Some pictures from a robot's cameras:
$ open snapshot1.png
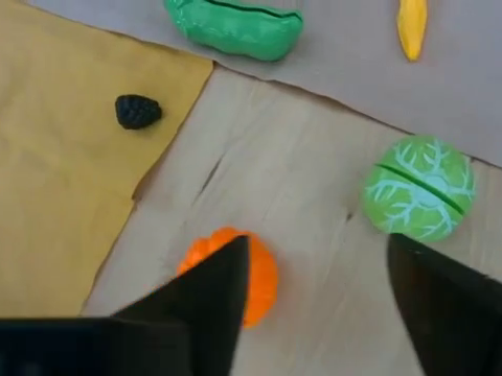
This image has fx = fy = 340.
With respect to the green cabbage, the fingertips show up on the left side of the frame.
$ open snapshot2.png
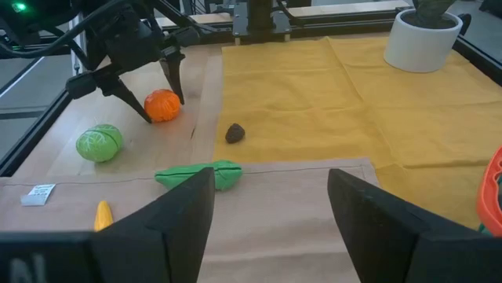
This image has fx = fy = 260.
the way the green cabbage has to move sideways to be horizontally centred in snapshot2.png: right.
